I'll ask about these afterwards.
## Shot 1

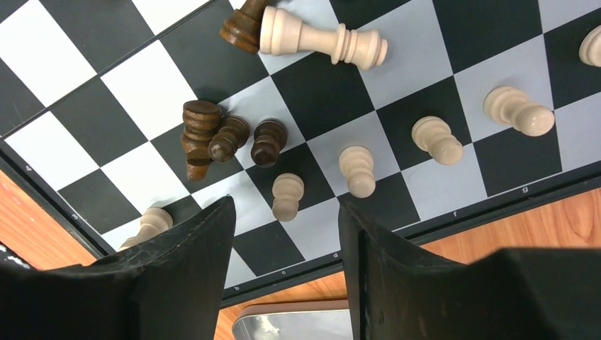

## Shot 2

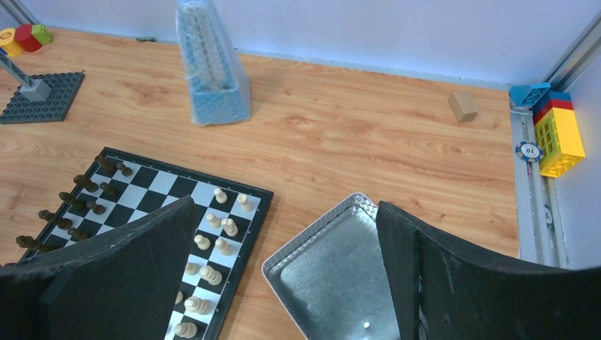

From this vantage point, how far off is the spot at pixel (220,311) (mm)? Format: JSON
{"estimate_mm": 380}
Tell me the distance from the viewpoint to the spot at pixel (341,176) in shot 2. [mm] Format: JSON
{"estimate_mm": 488}
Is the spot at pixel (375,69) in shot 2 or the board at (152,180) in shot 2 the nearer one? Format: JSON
{"estimate": "board at (152,180) in shot 2"}
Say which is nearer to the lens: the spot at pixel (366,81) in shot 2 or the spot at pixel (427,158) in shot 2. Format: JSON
{"estimate": "spot at pixel (427,158) in shot 2"}
